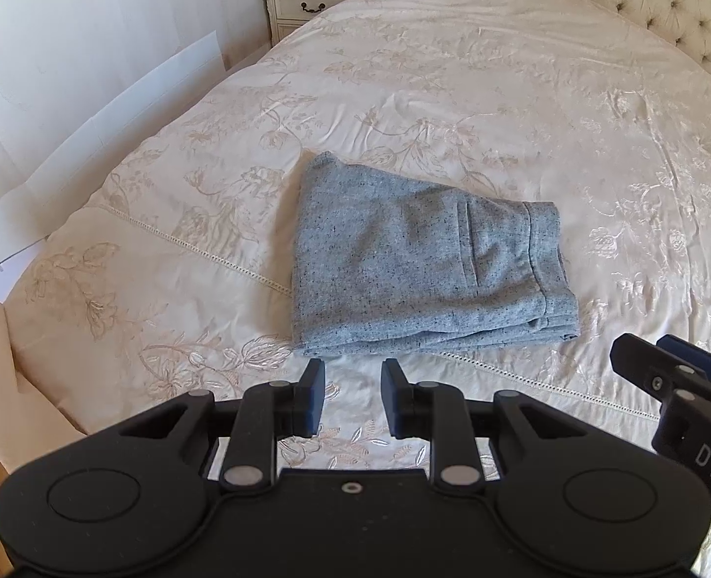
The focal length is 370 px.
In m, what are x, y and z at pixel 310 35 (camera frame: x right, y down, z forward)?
(-0.099, -0.556, 0.672)

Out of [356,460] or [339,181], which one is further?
[339,181]

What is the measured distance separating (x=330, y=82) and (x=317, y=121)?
0.12 meters

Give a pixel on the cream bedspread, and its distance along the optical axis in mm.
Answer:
[498,83], 599 mm

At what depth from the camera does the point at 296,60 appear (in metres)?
0.61

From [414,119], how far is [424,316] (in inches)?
13.22

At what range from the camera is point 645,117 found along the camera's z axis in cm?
60.8

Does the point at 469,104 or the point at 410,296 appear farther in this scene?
the point at 469,104

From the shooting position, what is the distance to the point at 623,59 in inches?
29.46

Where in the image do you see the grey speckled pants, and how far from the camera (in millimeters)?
(424, 261), 368 millimeters

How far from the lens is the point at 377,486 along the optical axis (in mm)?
62

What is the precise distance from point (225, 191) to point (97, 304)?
0.21 meters

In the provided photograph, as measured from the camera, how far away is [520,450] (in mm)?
70

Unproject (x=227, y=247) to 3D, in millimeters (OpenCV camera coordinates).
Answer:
(-143, -46, 395)

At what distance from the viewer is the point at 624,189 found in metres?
0.47

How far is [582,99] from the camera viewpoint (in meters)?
0.61

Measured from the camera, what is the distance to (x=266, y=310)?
0.35 meters

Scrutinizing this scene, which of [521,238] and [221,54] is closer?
[521,238]

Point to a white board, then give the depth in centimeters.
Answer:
(103, 123), 83.3 centimeters

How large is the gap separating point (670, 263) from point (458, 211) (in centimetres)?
36.0
